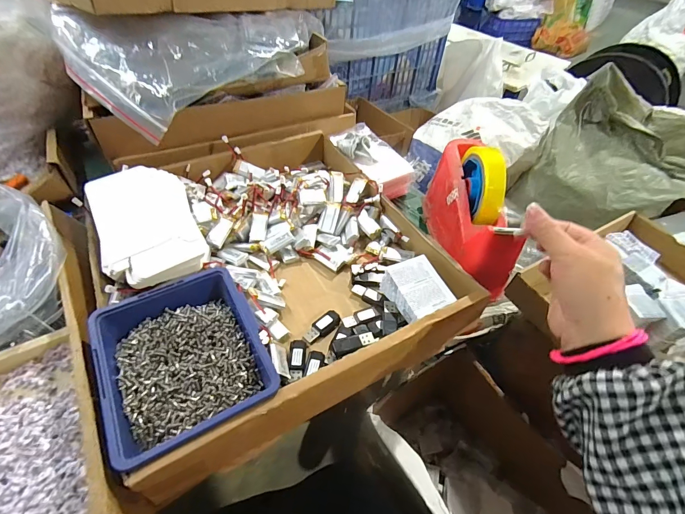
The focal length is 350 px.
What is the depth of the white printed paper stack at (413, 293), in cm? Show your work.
Endpoints: (395, 263), (431, 313)
Actual size ≈ 6.8 cm
Size in pixels = √((431 − 395)² + (313 − 263)²) = 62 px
Distance from the camera = focal length × actual size / size in pixels = 350 × 6.8 / 62 = 38.4 cm
